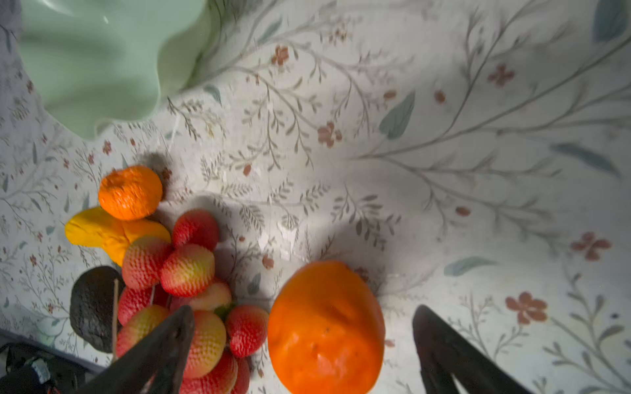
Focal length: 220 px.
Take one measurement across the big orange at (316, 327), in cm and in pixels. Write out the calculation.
Physical span: about 6.4 cm
Edge pixels: (268, 327), (384, 327)
Span in pixels = 384 - 268 = 116 px
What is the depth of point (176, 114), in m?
0.227
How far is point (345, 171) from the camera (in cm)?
16.9
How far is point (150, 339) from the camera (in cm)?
7.3
